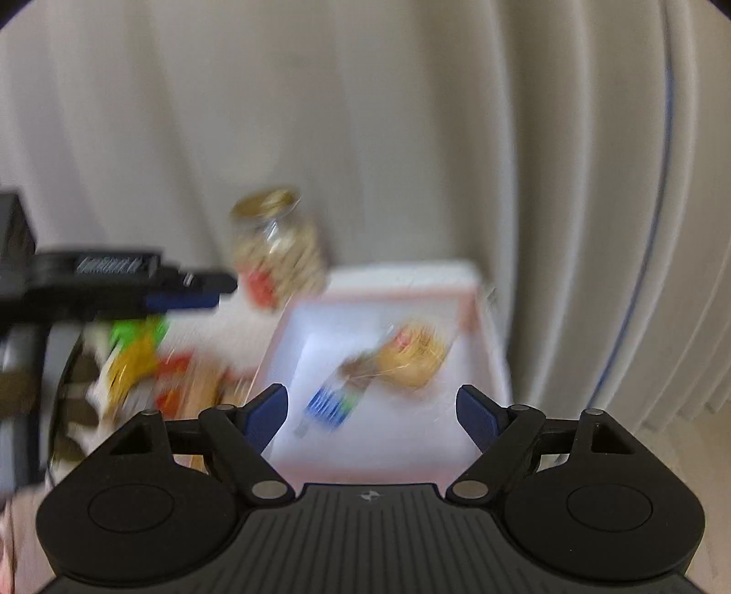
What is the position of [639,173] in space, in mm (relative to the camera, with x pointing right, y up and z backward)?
(257, 130, -234)

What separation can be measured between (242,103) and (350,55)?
0.148m

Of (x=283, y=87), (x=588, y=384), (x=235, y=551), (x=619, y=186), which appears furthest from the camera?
(x=588, y=384)

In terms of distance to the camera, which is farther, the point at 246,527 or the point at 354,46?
the point at 354,46

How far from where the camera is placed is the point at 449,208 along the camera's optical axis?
0.397 metres

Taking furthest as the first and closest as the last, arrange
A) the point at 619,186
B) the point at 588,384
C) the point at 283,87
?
the point at 588,384 > the point at 283,87 > the point at 619,186

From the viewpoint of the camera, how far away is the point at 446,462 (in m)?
0.270

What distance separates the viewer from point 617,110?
21.2cm

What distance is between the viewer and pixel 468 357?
334mm

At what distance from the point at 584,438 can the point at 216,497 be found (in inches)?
3.27

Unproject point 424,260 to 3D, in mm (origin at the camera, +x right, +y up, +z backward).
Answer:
(67, 64, -442)

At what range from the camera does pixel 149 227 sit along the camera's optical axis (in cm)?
47.8

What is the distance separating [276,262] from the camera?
16.15 inches

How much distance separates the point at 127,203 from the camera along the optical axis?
17.67 inches

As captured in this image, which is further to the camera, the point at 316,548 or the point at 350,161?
the point at 350,161

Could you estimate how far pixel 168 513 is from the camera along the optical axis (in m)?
0.043

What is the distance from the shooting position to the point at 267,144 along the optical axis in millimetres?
376

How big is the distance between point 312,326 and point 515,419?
320 mm

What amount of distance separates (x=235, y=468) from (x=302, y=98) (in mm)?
390

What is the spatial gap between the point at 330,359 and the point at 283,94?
12.30 inches

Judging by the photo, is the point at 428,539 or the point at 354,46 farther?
the point at 354,46

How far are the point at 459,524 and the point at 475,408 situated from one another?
59 millimetres

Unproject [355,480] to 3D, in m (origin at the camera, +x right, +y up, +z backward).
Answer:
(-0.016, -0.152, -0.276)
